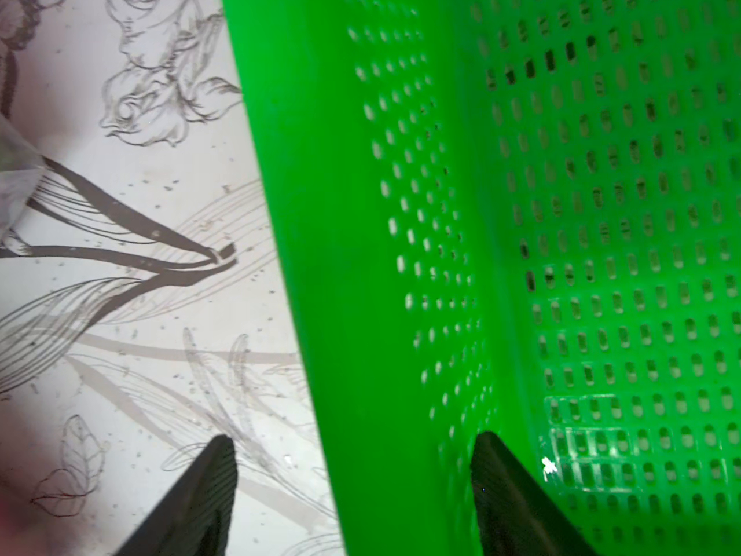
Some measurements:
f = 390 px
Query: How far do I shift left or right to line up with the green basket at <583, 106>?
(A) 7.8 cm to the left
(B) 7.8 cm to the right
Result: B
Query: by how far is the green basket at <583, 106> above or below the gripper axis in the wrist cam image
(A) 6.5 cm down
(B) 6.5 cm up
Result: B
